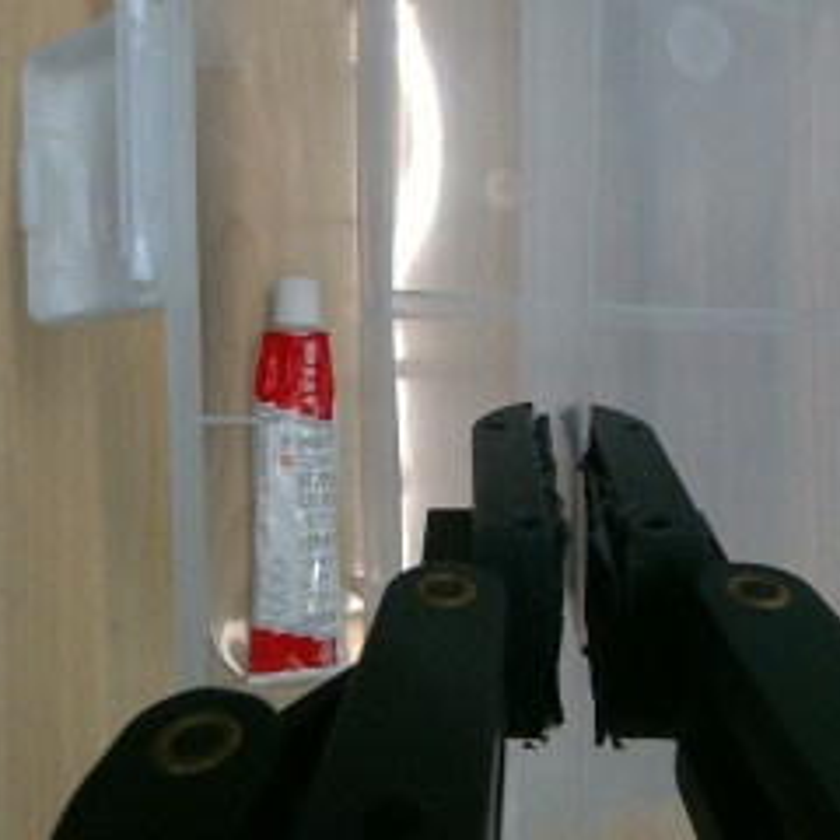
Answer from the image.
I'd like the real length of the red-and-white tube, please.
a: 8 inches
b: 5 inches
c: 3 inches
Answer: b: 5 inches
Give your best guess for how wide the red-and-white tube is. A rough figure will do.
Answer: 1 inch
At what distance from the camera does the latch appear?
a: 4 inches
b: 7 inches
c: 26 inches
d: 14 inches
Answer: b: 7 inches
What's the as-the-crow-flies distance from the latch seen at (89, 166) to the red-and-white tube seen at (295, 509)?
a: 2 inches
b: 4 inches
c: 1 inch
Answer: b: 4 inches
